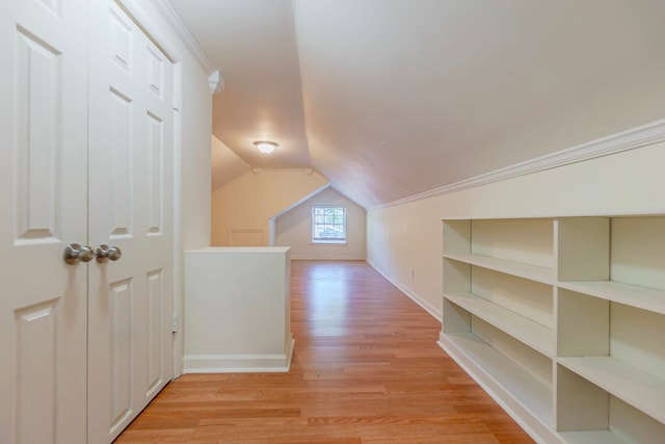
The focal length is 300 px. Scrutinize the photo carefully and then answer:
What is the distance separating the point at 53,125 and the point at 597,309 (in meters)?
2.10

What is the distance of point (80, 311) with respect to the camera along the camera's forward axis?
3.50 feet

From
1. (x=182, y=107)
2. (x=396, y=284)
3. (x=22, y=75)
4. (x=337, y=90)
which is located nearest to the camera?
(x=22, y=75)

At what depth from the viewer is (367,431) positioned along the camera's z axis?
4.47 feet

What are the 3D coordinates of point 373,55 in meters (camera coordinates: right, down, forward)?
(0.22, -0.90, 1.61)

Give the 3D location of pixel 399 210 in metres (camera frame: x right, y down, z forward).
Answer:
(0.99, -0.17, 4.38)

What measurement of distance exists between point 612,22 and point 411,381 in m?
1.81

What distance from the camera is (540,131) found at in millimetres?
1336

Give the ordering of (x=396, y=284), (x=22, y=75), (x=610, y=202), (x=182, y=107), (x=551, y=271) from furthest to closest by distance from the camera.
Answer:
(x=396, y=284), (x=182, y=107), (x=551, y=271), (x=610, y=202), (x=22, y=75)

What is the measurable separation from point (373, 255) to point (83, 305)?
5737 millimetres

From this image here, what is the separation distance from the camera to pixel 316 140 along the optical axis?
389cm

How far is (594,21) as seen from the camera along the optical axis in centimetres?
85

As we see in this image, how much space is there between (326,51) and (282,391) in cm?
203

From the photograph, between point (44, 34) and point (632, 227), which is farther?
point (632, 227)

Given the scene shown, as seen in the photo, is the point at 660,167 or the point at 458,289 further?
the point at 458,289

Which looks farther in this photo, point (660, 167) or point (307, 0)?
point (307, 0)

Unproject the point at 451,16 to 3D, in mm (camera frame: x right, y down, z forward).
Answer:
(453, -783, 1127)

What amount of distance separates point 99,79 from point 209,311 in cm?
133

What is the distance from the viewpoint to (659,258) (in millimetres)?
1041

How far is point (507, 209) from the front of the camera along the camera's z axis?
1.85 m

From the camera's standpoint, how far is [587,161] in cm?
129

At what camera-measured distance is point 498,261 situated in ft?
5.90

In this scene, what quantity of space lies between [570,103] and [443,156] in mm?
1053
